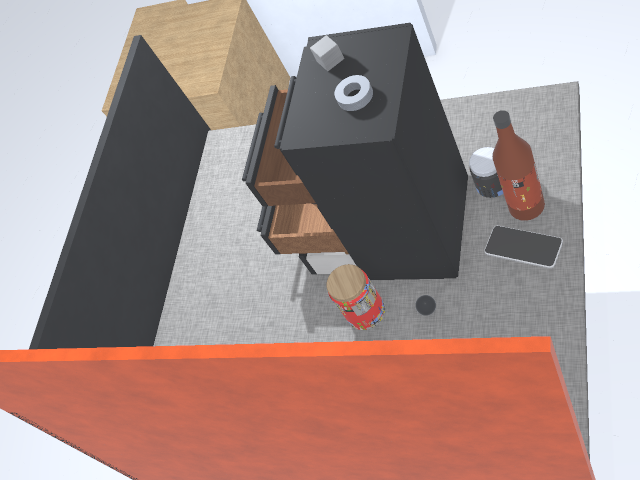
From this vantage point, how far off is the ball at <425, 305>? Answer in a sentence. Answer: The camera is 168 cm from the ball at <425, 305>.
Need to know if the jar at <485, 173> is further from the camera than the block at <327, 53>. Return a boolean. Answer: True
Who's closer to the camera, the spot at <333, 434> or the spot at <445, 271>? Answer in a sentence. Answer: That would be the spot at <333, 434>.
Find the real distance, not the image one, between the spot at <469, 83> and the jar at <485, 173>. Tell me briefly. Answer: Roughly 161 cm.
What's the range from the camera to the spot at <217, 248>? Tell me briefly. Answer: Maybe 201 cm.
